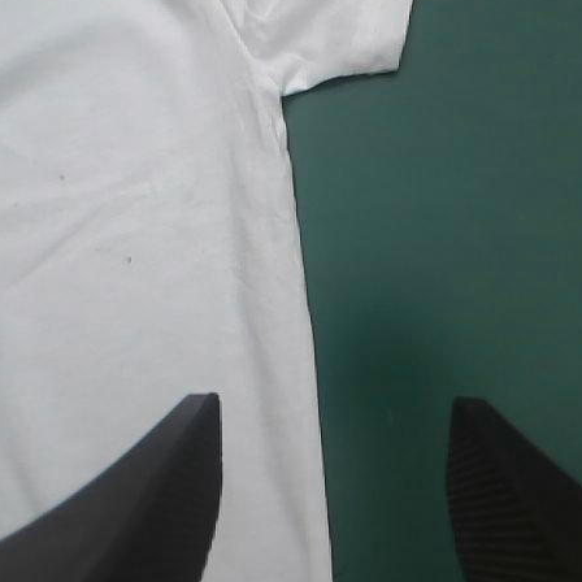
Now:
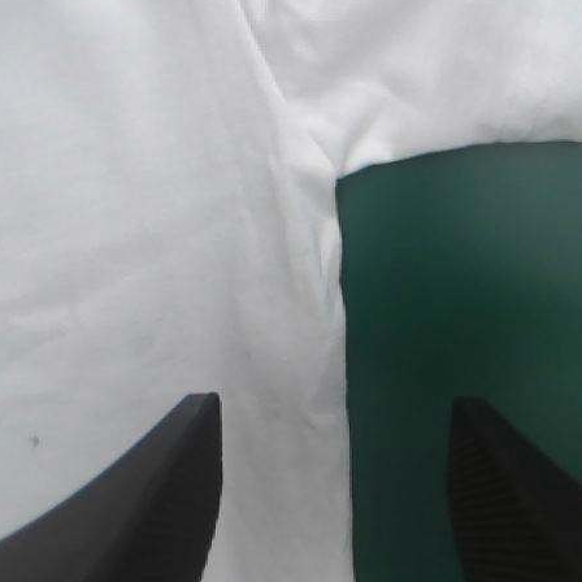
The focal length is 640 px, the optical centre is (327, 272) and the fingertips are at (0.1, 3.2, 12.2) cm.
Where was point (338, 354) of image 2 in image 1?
[290, 191]
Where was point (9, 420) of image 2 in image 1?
[115, 249]
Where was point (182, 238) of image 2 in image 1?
[207, 135]
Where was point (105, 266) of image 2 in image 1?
[167, 158]
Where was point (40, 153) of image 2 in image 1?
[133, 106]
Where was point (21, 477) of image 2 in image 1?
[121, 282]
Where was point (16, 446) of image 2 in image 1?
[119, 264]
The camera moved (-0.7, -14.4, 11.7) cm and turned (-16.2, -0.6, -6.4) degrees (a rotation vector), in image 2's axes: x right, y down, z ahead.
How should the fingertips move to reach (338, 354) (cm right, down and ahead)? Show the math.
Same point in image 1: (290, 191)
Lens distortion: small
With the camera's turn undone = (290, 191) rotated by (16.2, 0.6, 6.4) degrees = (315, -8)
Disparity in y = -8 - 354 = -362 px
Pixels from centre = -8 - 272 = -280 px
Depth = (focal length * move down - pixels from centre * move ahead) / disparity = (640 * (-14.4) - (-280) * 11.7) / (-362) = (-9216 - (-3276)) / (-362) = -5940 / (-362) = 16.4 cm
Right of the camera = (x - centre x) * depth / focal length = (338 - 327) * 16.4 / 640 = 0.3 cm
Down from the camera = (y - centre y) * depth / focal length = (354 - 272) * 16.4 / 640 = 2.1 cm
Offset = (right, down, depth) - fingertips = (0.3, 2.1, 16.4) - (0.1, 3.2, 12.2) = (0.2, -1.1, 4.2) cm
If I closed now, would that point be between the fingertips? no
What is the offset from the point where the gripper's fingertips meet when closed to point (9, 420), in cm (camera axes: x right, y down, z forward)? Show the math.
Same point in image 1: (115, 249)
Lens distortion: small
With the camera's turn undone = (115, 249) rotated by (16.2, 0.6, 6.4) degrees = (125, 36)
Disparity in y = 36 - 420 = -384 px
Pixels from centre = 36 - 272 = -236 px
Depth = (focal length * move down - pixels from centre * move ahead) / disparity = (640 * (-14.4) - (-236) * 11.7) / (-384) = (-9216 - (-2761.2)) / (-384) = -6454.8 / (-384) = 16.8 cm
Right of the camera: about -8.2 cm
Down from the camera: about 3.8 cm
Offset = (right, down, depth) - fingertips = (-8.2, 3.8, 16.8) - (0.1, 3.2, 12.2) = (-8.3, 0.6, 4.6) cm
If I closed now, would that point be between the fingertips? no
